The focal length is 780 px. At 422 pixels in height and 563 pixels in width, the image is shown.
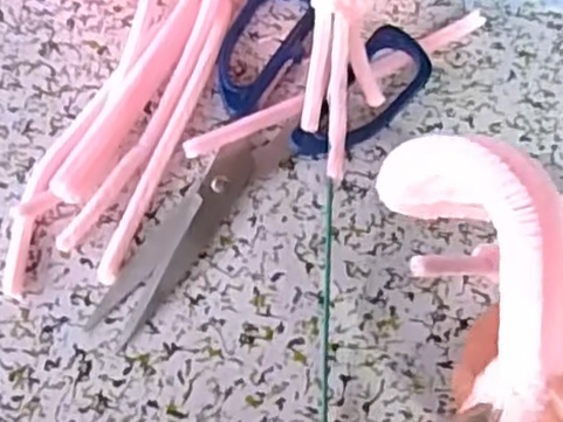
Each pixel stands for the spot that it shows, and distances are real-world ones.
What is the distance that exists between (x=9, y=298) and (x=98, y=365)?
0.045 m

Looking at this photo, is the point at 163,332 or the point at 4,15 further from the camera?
the point at 4,15

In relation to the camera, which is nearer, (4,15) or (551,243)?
(551,243)

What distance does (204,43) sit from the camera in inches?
13.79

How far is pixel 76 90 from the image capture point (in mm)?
349

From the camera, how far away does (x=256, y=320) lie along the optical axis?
30.2cm

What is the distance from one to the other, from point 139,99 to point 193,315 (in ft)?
0.324

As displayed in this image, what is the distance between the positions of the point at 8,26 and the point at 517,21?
23.7cm

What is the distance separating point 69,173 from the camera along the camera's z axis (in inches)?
12.39

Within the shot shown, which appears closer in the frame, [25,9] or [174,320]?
[174,320]

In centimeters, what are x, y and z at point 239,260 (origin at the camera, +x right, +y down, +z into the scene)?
(-1.7, 2.0, 31.3)

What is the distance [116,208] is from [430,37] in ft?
0.534

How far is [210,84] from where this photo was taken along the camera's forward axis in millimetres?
347

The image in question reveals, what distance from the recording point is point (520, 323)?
0.439 ft

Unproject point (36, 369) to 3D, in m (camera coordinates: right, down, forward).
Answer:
(-0.091, 0.060, 0.294)

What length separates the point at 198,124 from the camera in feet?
1.112

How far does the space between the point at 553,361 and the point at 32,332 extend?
0.217 m

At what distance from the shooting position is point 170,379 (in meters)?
0.292

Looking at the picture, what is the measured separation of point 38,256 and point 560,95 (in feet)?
0.775

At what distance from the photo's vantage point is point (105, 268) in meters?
0.307

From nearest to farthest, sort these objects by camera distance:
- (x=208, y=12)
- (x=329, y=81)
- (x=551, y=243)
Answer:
(x=551, y=243)
(x=329, y=81)
(x=208, y=12)

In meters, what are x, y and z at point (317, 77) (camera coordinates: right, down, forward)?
(0.015, -0.055, 0.320)

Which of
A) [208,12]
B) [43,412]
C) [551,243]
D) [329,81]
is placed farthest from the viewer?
[208,12]
